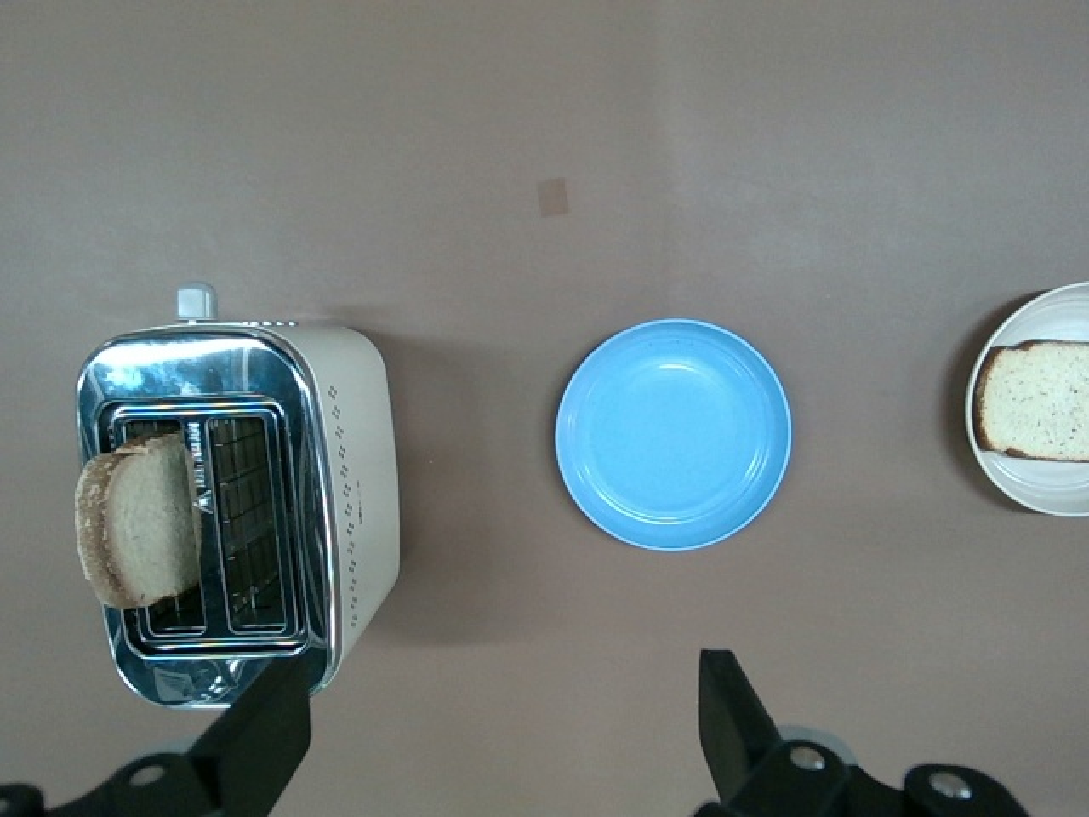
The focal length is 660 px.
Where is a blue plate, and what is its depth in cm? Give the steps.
Location: (674, 434)
Endpoints: (590, 518), (757, 351)
Span in pixels = sqrt((757 - 590)^2 + (518 - 351)^2) = 236 px
True span: about 20.0 cm
Distance = focal length * true span / span in pixels = 660 * 20.0 / 236 = 55.9 cm
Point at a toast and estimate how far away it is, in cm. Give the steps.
Location: (142, 521)
Endpoints: (123, 445), (151, 605)
Span in pixels = sqrt((151 - 123)^2 + (605 - 445)^2) = 162 px
True span: about 9.8 cm
Distance = focal length * true span / span in pixels = 660 * 9.8 / 162 = 39.9 cm
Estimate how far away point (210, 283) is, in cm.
56.9
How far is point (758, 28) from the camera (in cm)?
53.5
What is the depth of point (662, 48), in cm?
53.8
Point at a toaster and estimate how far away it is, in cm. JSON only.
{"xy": [239, 511], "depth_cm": 42.6}
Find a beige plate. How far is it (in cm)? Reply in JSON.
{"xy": [1030, 485], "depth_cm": 56.8}
